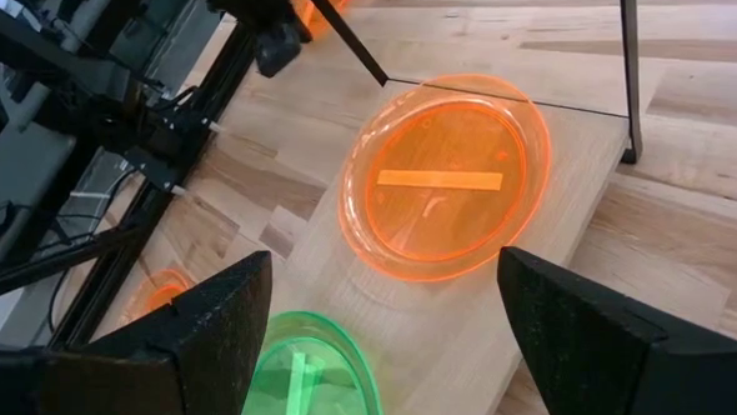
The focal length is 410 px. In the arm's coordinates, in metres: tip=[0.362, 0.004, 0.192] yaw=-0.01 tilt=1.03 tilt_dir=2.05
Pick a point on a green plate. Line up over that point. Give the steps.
Green plate: pixel (312, 384)
Going straight down, the gripper lands at: (566, 354)
Offset right in the picture ≈ -0.159 m
Offset up in the picture ≈ -0.014 m
Picture right, in the arm's axes = (cos(yaw), sin(yaw)) = (cos(-0.01), sin(-0.01)) = (1.000, -0.010)
Picture up, in the arm's axes = (-sin(yaw), cos(yaw)) = (0.010, 1.000)
Move = offset right · picture right + offset up · picture up = -0.159 · (1.000, -0.010) + (-0.014) · (0.010, 1.000) = (-0.159, -0.012) m
Target = tip + move = (0.362, 0.004) + (-0.159, -0.012) = (0.203, -0.008) m
Length of the move = √((-0.159)² + (-0.012)²) = 0.159 m
Lined up before moving (within 0.02 m)? 0.159 ≥ 0.02, so no
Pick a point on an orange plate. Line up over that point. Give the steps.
Orange plate: pixel (449, 163)
Going straight down, the gripper lands at: (566, 354)
Offset right in the picture ≈ -0.038 m
Offset up in the picture ≈ 0.128 m
Picture right, in the arm's axes = (cos(yaw), sin(yaw)) = (cos(-0.01), sin(-0.01)) = (1.000, -0.010)
Picture up, in the arm's axes = (-sin(yaw), cos(yaw)) = (0.010, 1.000)
Move = offset right · picture right + offset up · picture up = -0.038 · (1.000, -0.010) + 0.128 · (0.010, 1.000) = (-0.037, 0.128) m
Target = tip + move = (0.362, 0.004) + (-0.037, 0.128) = (0.325, 0.132) m
Length of the move = √((-0.037)² + 0.128²) = 0.133 m
Lined up before moving (within 0.02 m)? 0.133 ≥ 0.02, so no
